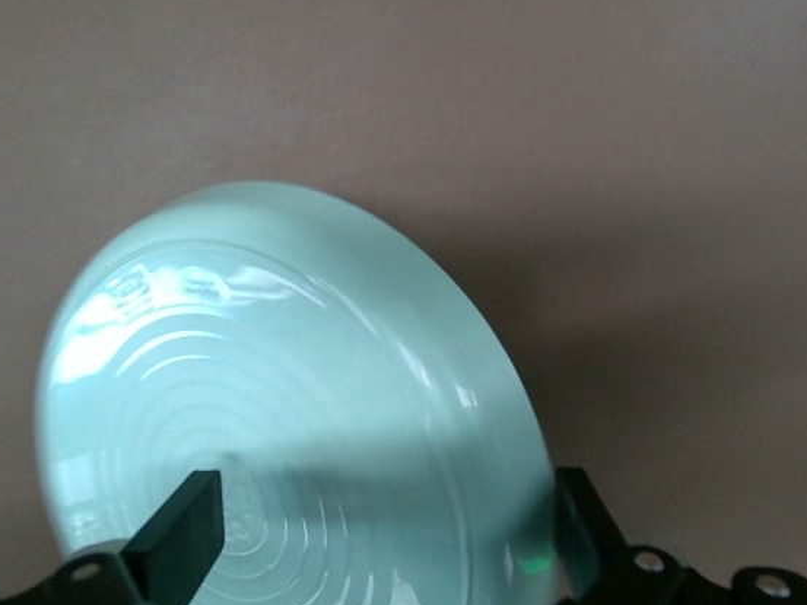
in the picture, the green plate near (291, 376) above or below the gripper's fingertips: above
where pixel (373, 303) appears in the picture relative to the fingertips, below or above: above
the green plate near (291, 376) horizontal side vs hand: left
